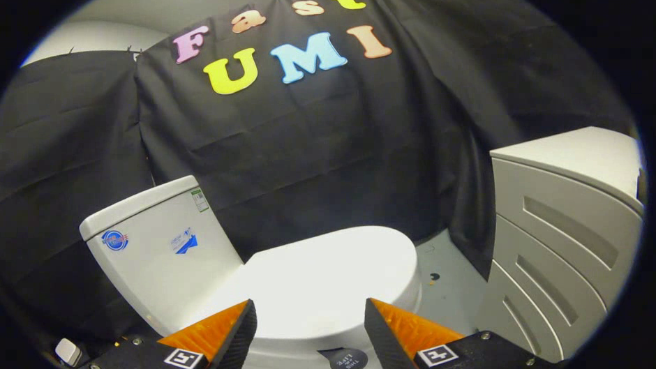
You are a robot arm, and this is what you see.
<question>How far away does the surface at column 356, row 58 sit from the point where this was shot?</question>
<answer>107.1 cm</answer>
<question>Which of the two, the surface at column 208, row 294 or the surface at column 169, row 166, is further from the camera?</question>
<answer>the surface at column 169, row 166</answer>
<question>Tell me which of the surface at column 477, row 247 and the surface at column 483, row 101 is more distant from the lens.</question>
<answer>the surface at column 477, row 247</answer>
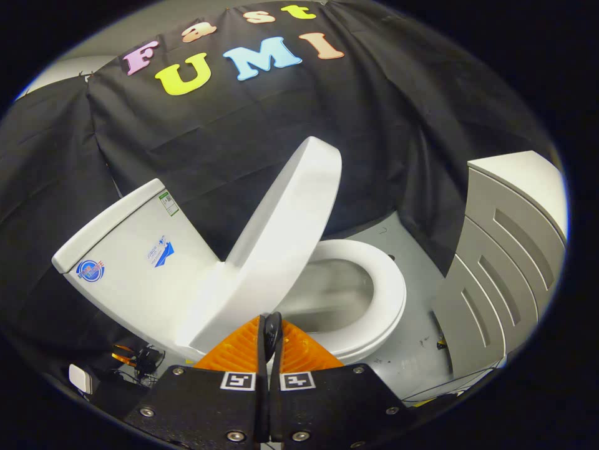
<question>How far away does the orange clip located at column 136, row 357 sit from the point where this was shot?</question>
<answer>54.8 cm</answer>
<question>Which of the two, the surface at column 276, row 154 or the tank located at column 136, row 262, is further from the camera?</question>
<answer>the surface at column 276, row 154</answer>
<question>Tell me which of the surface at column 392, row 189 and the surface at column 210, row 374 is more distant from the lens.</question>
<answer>the surface at column 392, row 189</answer>
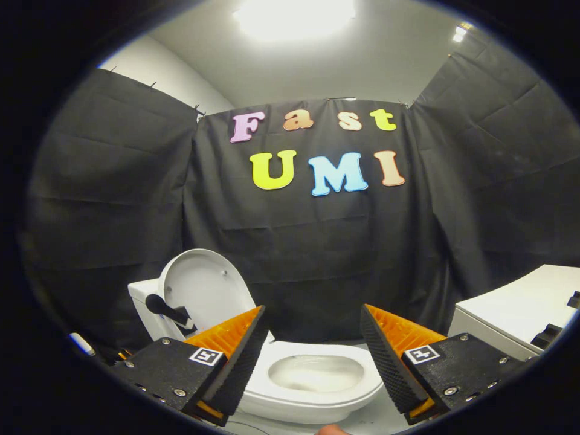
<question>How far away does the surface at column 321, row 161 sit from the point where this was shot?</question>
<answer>132.9 cm</answer>
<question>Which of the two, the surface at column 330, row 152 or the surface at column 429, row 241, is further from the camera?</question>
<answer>the surface at column 330, row 152</answer>
